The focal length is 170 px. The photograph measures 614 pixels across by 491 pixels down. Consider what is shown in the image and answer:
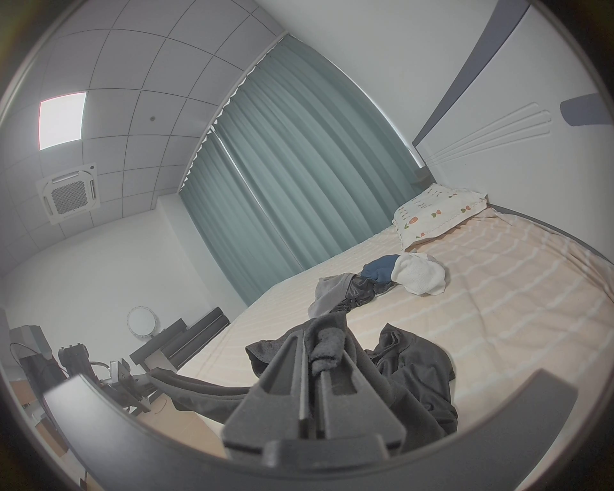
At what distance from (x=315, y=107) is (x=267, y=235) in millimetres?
1614

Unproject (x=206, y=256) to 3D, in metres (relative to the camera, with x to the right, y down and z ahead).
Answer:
(-1.851, 0.207, 2.795)

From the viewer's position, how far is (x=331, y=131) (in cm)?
142.9

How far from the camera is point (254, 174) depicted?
194.2 centimetres

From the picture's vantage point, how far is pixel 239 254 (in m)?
2.562

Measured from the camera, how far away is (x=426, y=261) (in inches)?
16.08

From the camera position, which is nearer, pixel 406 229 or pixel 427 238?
pixel 427 238

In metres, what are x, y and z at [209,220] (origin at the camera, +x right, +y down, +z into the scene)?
(-1.692, -0.435, 2.622)

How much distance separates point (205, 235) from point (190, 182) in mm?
1038

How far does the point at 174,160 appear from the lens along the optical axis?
6.716ft

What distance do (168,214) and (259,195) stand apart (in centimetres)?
202.6

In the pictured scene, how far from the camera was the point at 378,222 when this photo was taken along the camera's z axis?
1564mm

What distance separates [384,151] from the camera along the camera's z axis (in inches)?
51.79

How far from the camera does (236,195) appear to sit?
2.181m

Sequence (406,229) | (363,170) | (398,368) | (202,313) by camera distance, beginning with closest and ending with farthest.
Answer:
(398,368), (406,229), (363,170), (202,313)

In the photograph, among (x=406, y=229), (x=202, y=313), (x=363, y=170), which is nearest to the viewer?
(x=406, y=229)

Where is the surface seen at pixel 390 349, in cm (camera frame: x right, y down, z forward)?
(18.1, 22.2, 29.7)

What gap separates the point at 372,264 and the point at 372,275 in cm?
4.4

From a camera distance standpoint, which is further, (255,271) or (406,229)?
(255,271)

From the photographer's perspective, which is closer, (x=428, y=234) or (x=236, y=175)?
(x=428, y=234)

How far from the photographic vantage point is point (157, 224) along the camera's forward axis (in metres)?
2.592

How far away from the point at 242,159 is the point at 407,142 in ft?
6.218

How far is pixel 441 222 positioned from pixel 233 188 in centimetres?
236.0
